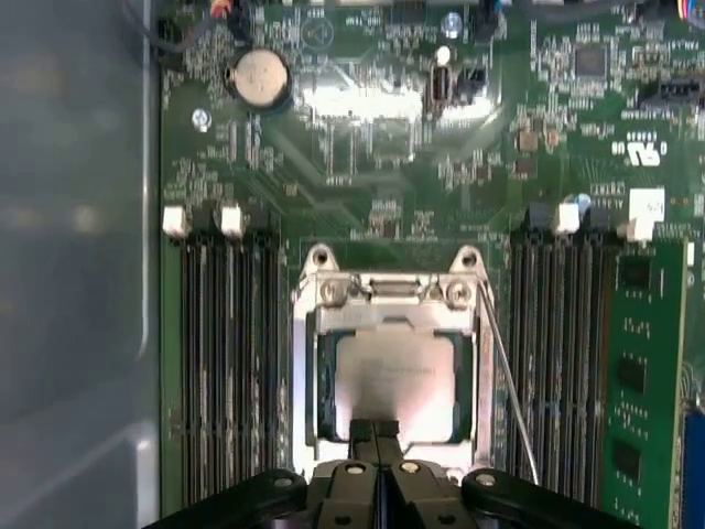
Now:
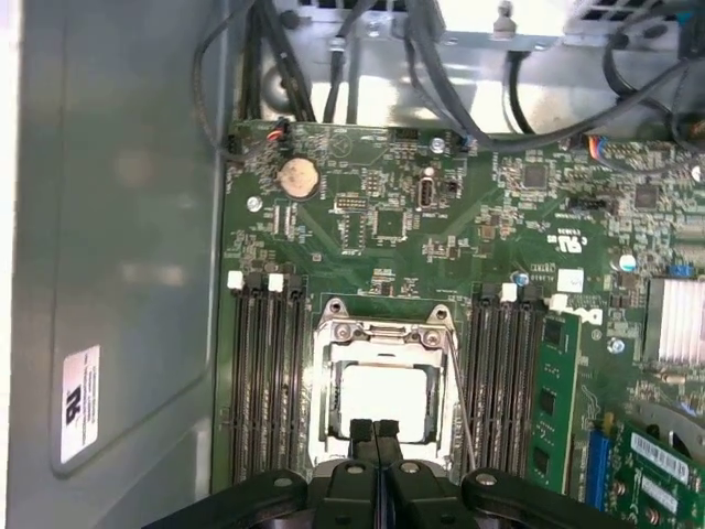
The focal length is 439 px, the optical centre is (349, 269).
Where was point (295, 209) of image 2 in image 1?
[259, 126]
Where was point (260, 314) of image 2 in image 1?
[216, 273]
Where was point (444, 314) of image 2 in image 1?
[473, 260]
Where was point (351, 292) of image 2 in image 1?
[342, 236]
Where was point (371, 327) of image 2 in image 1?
[372, 282]
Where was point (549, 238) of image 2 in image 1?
[614, 147]
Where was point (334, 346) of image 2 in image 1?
[321, 312]
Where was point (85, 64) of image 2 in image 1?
out of view
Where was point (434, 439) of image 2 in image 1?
[468, 435]
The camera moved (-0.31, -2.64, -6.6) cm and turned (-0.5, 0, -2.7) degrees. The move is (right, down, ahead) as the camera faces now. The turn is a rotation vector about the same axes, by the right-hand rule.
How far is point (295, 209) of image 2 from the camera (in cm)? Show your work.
In image 1: (259, 126)
Lens distortion: small
With the camera's turn undone = (259, 126) rotated by (0.5, 0, 2.7) degrees = (266, 118)
Parallax in y = 118 - 209 = -91 px
Pixels from centre = 118 - 269 = -151 px
Depth = (focal length * move down - pixels from centre * move ahead) / parallax = (439 * (-2.64) - (-151) * (-6.6)) / (-91) = (-1158.96 - 996.6) / (-91) = -2155.56 / (-91) = 23.7 cm
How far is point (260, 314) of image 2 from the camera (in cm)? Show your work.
In image 1: (216, 273)
Lens distortion: small
With the camera's turn undone = (216, 273) rotated by (0.5, 0, 2.7) degrees = (216, 263)
Parallax in y = 263 - 314 = -51 px
Pixels from centre = 263 - 269 = -6 px
Depth = (focal length * move down - pixels from centre * move ahead) / parallax = (439 * (-2.64) - (-6) * (-6.6)) / (-51) = (-1158.96 - 39.6) / (-51) = -1198.56 / (-51) = 23.5 cm
